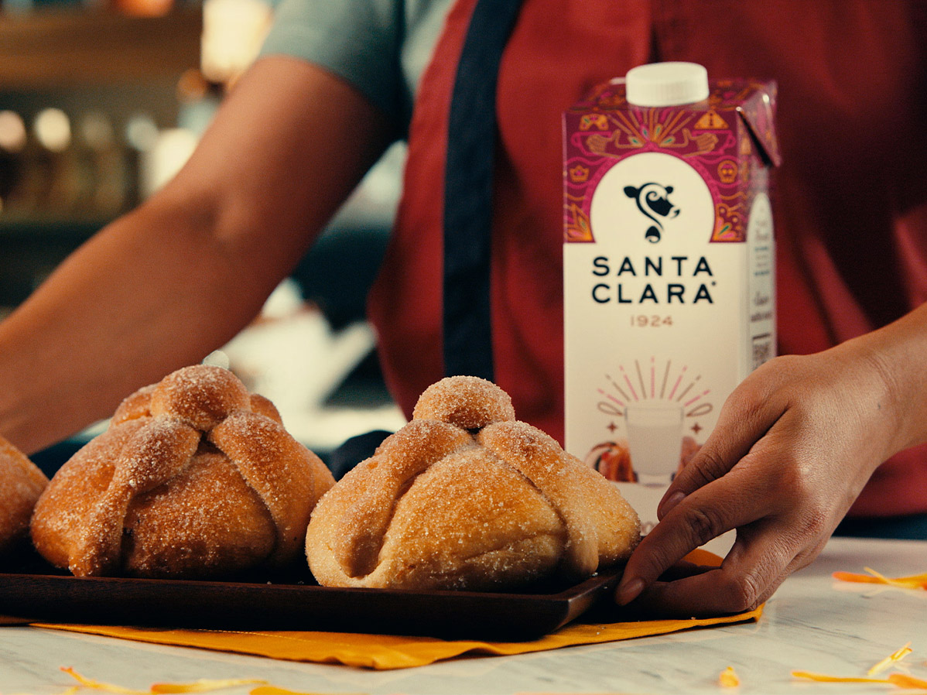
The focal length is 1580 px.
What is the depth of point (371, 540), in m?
0.582
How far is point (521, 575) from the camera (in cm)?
57.3
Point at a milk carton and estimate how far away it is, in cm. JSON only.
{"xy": [664, 267], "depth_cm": 70.4}
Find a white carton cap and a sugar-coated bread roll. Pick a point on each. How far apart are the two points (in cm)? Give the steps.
White carton cap: at (666, 84), depth: about 70.1 cm
Sugar-coated bread roll: at (467, 504), depth: about 57.5 cm
Gap across the image: about 19.5 cm
Depth gap = 70.1 - 57.5 = 12.6 cm
Distance = sqrt(gap across the image^2 + depth gap^2) = sqrt(19.5^2 + 12.6^2) = 23.2 cm
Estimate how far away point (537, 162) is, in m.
0.931
